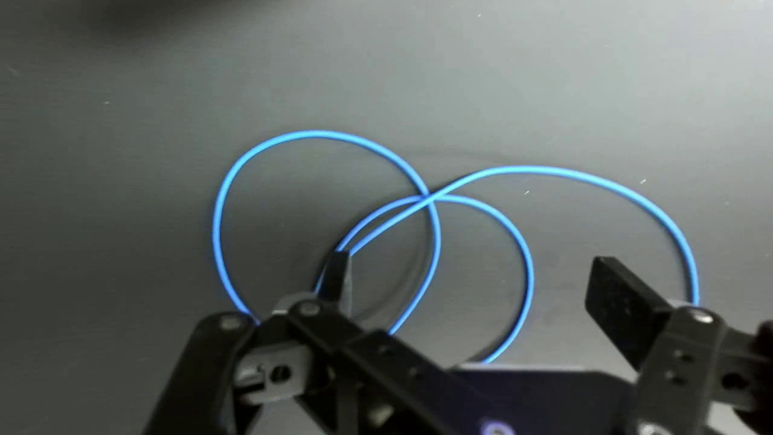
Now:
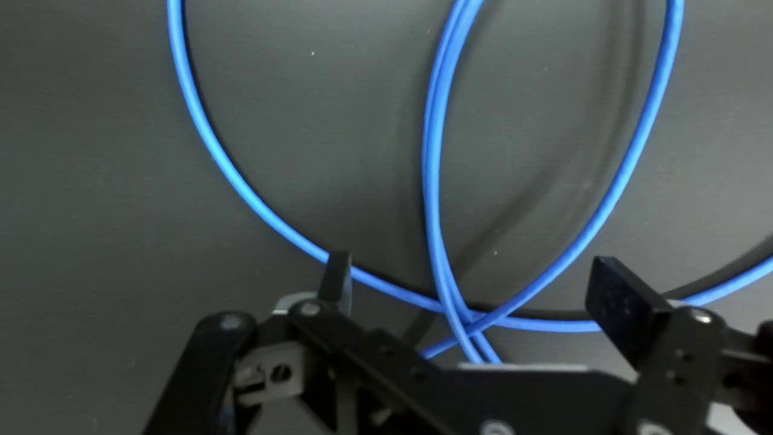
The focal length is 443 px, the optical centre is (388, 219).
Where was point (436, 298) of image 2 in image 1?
hidden
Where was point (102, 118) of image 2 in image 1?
[161, 217]
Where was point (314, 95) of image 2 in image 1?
[275, 244]
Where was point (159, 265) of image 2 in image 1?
[154, 295]
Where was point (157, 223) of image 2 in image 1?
[165, 275]
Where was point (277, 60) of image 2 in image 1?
[264, 223]
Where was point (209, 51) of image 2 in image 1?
[233, 208]
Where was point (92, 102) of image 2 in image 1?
[159, 208]
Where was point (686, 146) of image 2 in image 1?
[430, 317]
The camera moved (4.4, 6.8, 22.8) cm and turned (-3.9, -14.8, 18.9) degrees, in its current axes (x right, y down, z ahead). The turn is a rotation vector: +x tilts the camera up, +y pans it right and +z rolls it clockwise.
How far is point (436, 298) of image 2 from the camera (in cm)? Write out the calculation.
Match in image 1: hidden, so can't triangulate
Estimated depth: about 23.8 cm
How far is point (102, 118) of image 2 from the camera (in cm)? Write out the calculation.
Match in image 1: (161, 217)
Lens distortion: small
Without the rotation = (161, 217) rotated by (3.9, 14.8, -18.9) degrees = (295, 238)
Shift in x = 295 - 102 = 193 px
Pixels from centre = 295 - 388 = -93 px
Depth = (focal length * move right - pixels from centre * move ahead) / shift = (443 * 4.4 - (-93) * 22.8) / 193 = (1949.2 - (-2120.4)) / 193 = 4069.6 / 193 = 21.1 cm
